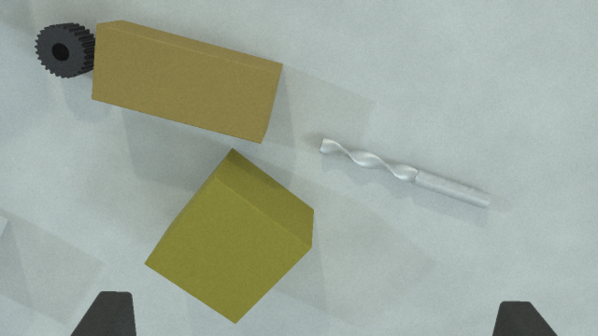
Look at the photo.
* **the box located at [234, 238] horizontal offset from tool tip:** 3.6 cm to the left
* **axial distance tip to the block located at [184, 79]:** 11.6 cm
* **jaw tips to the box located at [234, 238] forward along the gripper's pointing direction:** 10.2 cm
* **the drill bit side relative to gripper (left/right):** right
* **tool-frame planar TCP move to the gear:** 12.9 cm to the left and 5.8 cm up
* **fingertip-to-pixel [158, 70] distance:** 14.6 cm
